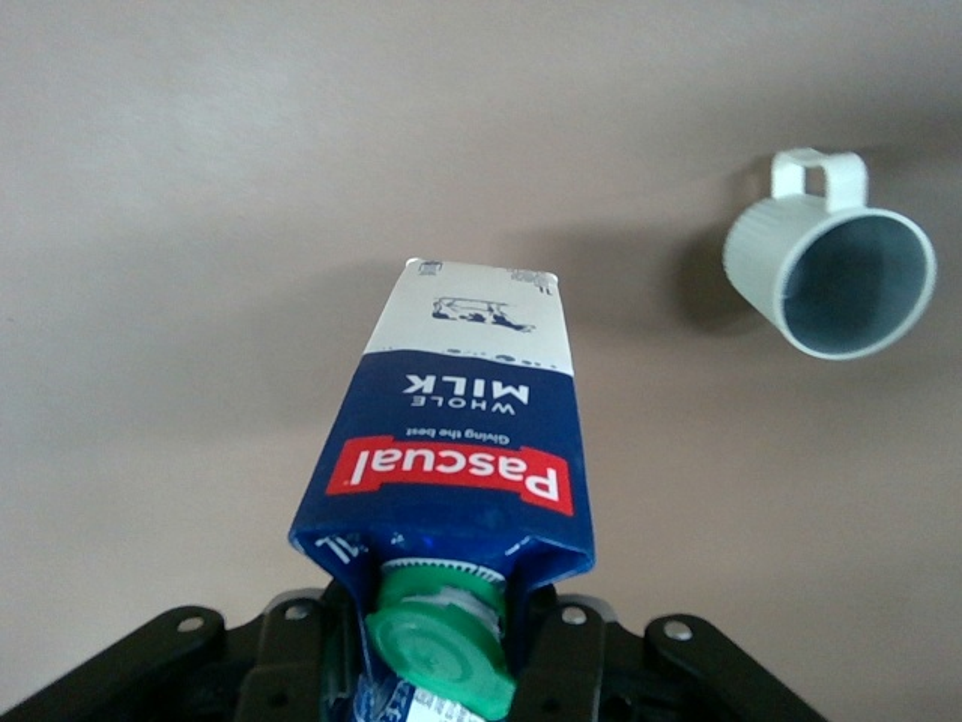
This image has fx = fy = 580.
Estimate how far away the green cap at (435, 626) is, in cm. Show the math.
Physical span: about 2.9 cm
Opposite edges: (378, 599), (504, 658)
Apparent span = sqrt((504 - 378)^2 + (658 - 599)^2) = 139 px
Depth = focal length * physical span / apparent span = 580 * 2.9 / 139 = 12.1 cm
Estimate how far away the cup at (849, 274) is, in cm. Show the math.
Physical span: about 11.4 cm
Opposite edges: (771, 196), (906, 331)
Apparent span = sqrt((906 - 771)^2 + (331 - 196)^2) = 191 px
Depth = focal length * physical span / apparent span = 580 * 11.4 / 191 = 34.6 cm
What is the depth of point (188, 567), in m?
0.55
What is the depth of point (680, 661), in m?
0.10
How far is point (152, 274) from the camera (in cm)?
42.9
